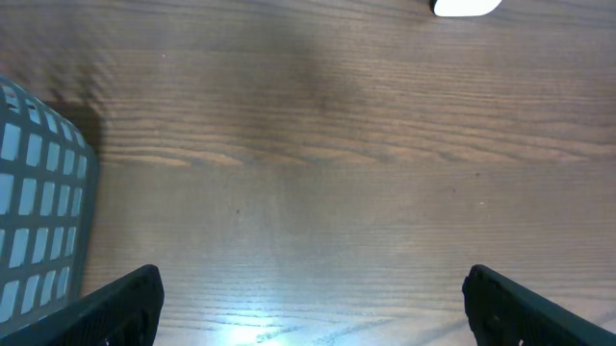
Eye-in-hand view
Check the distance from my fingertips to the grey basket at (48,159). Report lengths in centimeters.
26.4 centimetres

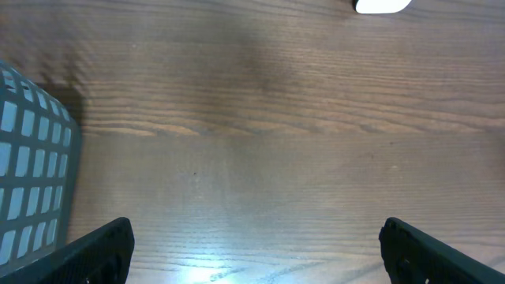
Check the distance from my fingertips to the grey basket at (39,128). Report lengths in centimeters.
26.4 centimetres

